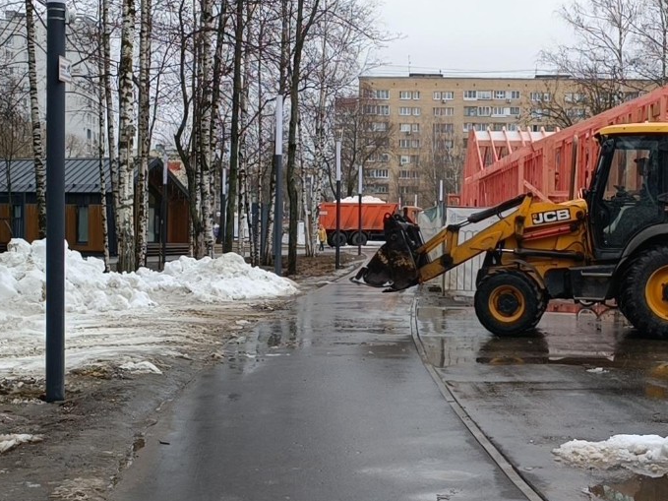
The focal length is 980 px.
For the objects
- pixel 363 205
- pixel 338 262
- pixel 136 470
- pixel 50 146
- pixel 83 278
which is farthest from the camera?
pixel 363 205

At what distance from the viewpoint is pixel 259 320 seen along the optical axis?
17196mm

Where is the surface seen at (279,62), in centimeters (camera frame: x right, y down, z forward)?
(-175, -608, 3145)

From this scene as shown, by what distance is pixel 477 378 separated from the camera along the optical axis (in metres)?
11.1

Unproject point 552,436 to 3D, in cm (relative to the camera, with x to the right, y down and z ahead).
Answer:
(177, 151, 802)

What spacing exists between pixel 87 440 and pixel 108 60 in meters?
16.7

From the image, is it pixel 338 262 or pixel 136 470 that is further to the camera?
pixel 338 262

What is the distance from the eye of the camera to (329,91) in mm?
47136

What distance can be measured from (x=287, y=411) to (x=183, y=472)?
7.48 feet

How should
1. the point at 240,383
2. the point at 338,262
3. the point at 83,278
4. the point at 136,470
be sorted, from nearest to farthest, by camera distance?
the point at 136,470 < the point at 240,383 < the point at 83,278 < the point at 338,262

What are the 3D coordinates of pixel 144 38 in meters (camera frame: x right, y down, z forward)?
(-4.86, -5.42, 24.77)

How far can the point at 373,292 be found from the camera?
24779 mm

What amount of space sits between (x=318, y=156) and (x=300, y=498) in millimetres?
42259

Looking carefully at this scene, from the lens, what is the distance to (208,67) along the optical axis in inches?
1075

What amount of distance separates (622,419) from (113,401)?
462cm

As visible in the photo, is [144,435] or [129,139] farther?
[129,139]

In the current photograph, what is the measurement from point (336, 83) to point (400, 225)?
3111cm

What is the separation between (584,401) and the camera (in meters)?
9.58

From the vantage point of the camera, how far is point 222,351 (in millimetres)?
13144

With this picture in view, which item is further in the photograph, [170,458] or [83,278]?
[83,278]

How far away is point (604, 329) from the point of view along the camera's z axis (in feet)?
51.7

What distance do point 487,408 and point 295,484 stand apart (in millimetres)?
3185

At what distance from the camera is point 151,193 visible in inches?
1898
